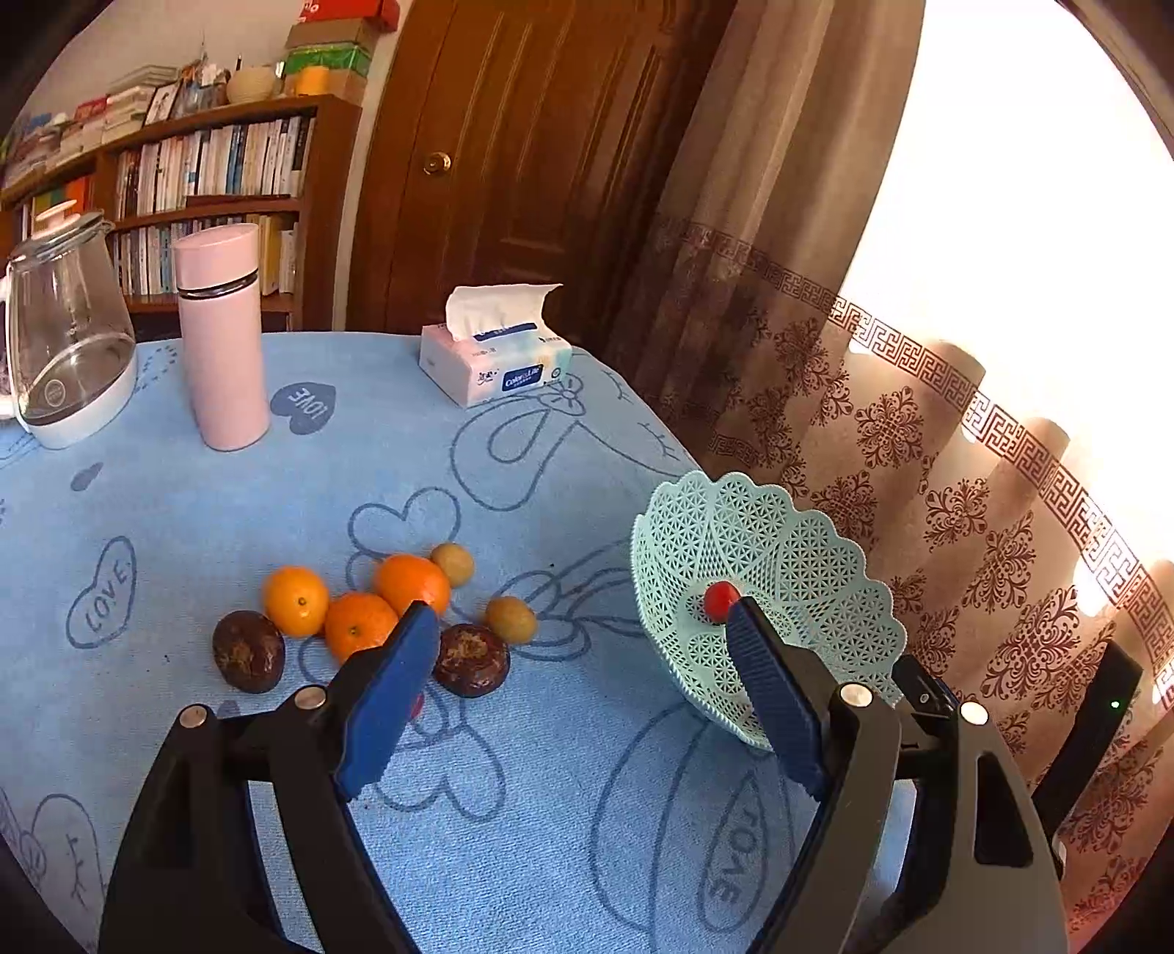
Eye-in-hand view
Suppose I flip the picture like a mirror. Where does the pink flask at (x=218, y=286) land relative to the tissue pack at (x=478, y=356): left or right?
Right.

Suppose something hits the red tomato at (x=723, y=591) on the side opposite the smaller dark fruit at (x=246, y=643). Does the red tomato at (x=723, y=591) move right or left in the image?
Left.

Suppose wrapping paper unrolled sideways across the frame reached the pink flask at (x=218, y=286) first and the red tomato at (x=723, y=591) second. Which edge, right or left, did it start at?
Left.

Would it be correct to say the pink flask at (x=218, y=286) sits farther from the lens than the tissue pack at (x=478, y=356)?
No.

